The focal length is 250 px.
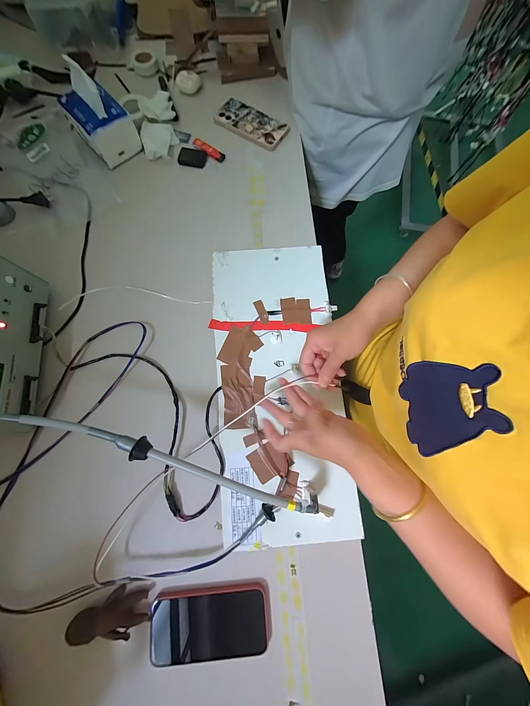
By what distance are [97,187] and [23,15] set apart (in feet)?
1.940

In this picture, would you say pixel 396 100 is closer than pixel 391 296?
No

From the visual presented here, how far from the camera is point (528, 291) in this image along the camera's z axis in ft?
0.533

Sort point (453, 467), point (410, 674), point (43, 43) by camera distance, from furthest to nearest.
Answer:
point (410, 674), point (43, 43), point (453, 467)

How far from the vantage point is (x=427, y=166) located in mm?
1765

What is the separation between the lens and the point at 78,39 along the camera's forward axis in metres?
0.594

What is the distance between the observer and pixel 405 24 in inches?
15.42

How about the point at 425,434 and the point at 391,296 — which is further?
the point at 391,296

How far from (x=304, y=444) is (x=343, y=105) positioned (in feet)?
2.112

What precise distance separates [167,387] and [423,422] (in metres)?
0.379

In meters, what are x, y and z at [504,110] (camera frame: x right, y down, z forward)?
(1.141, -1.154, 1.203)

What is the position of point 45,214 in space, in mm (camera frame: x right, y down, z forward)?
(-460, -290, 530)

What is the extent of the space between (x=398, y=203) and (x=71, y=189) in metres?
1.947

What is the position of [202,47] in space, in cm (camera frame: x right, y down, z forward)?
(-14.9, -73.6, 60.8)

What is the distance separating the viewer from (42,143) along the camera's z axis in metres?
0.546

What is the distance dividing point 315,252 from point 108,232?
0.432m

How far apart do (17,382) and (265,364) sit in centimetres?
39.3

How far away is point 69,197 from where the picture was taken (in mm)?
535

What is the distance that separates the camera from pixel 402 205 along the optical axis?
179.4cm

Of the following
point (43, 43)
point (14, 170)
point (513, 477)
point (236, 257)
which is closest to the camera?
point (513, 477)

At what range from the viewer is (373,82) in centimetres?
46.3

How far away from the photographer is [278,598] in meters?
0.381

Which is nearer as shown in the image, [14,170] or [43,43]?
[14,170]
